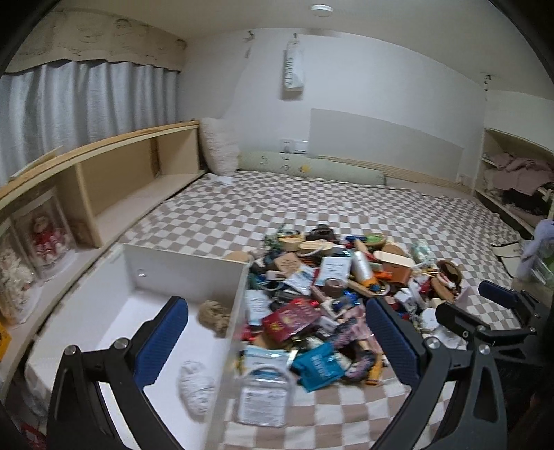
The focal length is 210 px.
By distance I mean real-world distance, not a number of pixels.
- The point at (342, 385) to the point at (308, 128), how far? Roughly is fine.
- The real-world distance between the point at (342, 385) and the point at (308, 128) is approximately 127 centimetres.
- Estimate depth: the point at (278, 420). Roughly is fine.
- The point at (278, 420) sits 21 centimetres from the camera.
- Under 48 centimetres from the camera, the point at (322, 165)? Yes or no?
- no
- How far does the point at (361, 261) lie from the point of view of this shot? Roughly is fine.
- From the lens, the point at (361, 261) is about 47 centimetres away.
